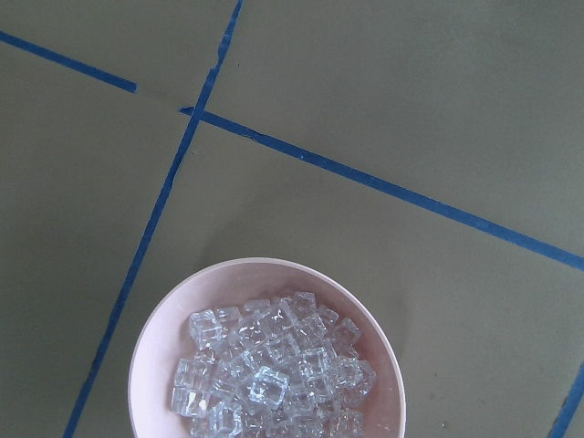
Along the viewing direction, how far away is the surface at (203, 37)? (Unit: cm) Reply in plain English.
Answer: Depth: 41.4cm.
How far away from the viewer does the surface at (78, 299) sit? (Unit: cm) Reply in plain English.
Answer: Maybe 43.2cm.
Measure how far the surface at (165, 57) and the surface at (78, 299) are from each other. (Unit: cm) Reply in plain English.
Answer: Just about 26.1cm.
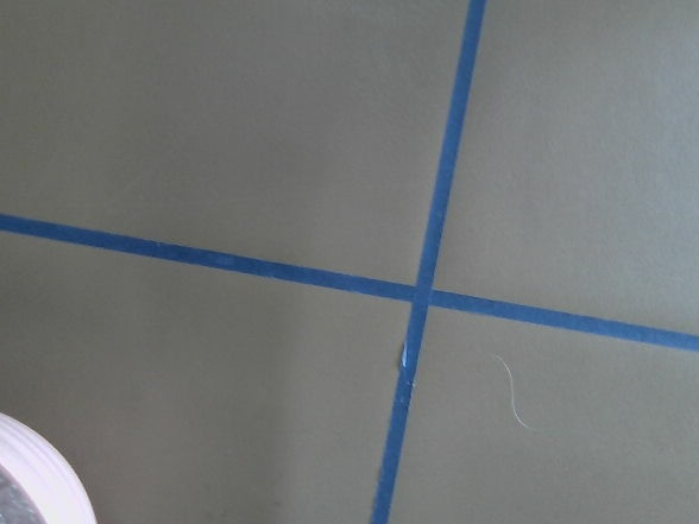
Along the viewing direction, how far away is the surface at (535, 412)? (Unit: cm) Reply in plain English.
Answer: Depth: 33.3cm.
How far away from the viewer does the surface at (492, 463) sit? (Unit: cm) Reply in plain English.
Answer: Maybe 33.3cm.
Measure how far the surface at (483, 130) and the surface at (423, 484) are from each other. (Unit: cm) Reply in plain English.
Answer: Just about 21.7cm.
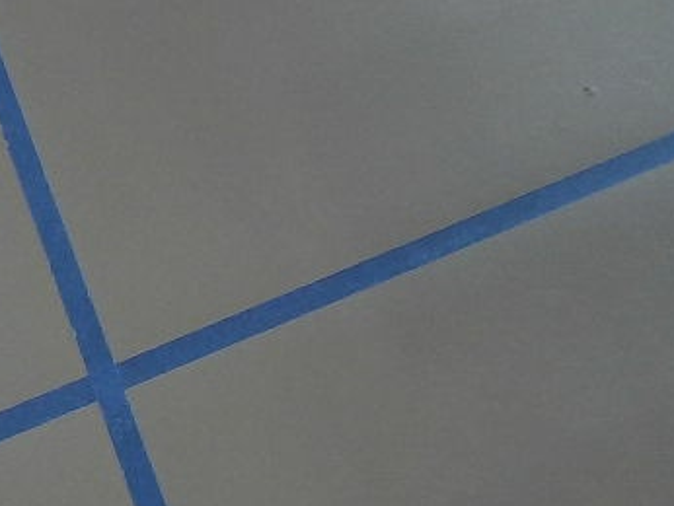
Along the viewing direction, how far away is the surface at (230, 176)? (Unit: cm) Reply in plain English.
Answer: Depth: 33.7cm.
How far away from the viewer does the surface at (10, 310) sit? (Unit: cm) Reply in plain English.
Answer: Maybe 32.0cm.
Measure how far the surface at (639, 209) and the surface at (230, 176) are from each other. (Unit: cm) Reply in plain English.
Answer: Just about 14.8cm.
